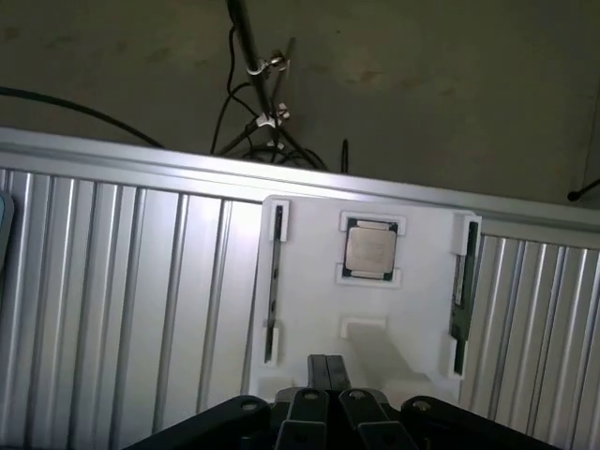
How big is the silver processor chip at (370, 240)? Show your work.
Physical size ≈ 5.0 cm
Edges: (367, 277), (373, 221)
Apparent size = √((373 - 367)² + (277 - 221)²) = 56 px
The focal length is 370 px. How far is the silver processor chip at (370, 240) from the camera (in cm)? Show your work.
Depth = focal length × physical size / apparent size = 370 × 5.0 / 56 = 33.0 cm
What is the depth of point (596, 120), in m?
1.22
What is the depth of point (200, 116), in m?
1.17
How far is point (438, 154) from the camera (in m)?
1.20
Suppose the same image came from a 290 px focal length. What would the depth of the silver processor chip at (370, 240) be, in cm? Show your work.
Depth = focal length × physical size / apparent size = 290 × 5.0 / 56 = 25.9 cm
